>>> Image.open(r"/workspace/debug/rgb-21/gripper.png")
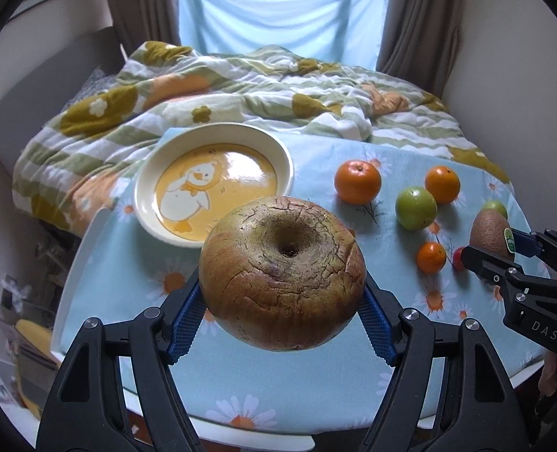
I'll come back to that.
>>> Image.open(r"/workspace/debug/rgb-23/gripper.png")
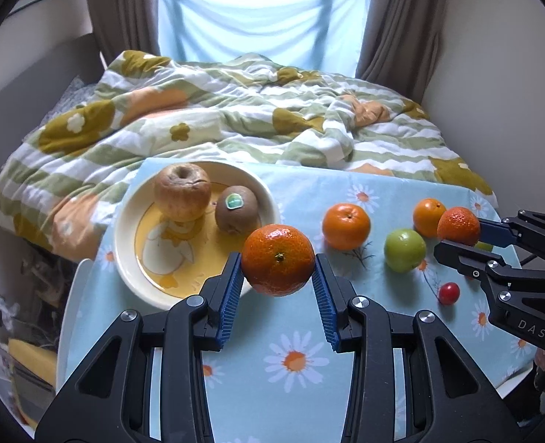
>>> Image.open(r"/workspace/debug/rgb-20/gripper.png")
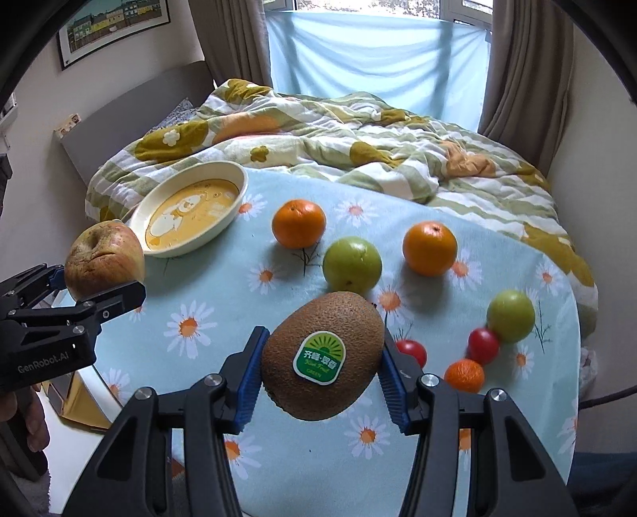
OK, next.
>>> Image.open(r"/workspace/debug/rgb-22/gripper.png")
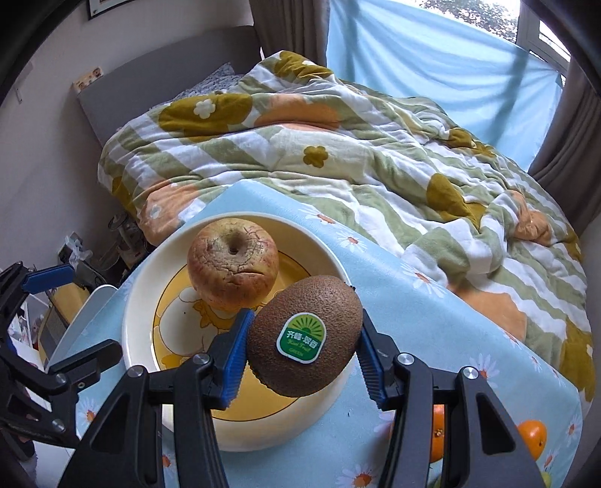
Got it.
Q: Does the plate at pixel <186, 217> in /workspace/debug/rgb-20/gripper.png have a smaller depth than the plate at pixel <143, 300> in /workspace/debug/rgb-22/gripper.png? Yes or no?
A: No
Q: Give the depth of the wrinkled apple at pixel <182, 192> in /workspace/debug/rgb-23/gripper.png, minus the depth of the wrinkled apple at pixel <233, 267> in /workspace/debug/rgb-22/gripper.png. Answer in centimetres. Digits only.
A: 8
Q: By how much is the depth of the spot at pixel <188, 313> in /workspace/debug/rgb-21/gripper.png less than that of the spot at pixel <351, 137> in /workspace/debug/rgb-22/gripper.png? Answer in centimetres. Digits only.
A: 55
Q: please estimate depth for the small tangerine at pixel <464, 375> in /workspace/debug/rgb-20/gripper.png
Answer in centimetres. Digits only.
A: 16
